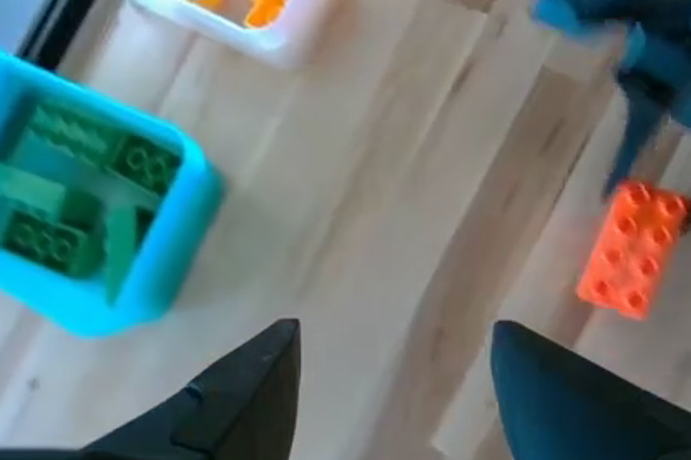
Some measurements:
If you measured from the camera, would the green block at 55,201 or the orange-red studded block at 648,210 be closer?
=> The orange-red studded block.
Let's figure out how wide the orange-red studded block at 648,210 is.
=> 3.4 cm.
Could you tell me how long the orange-red studded block at 648,210 is in the real world?
=> 6.6 cm.
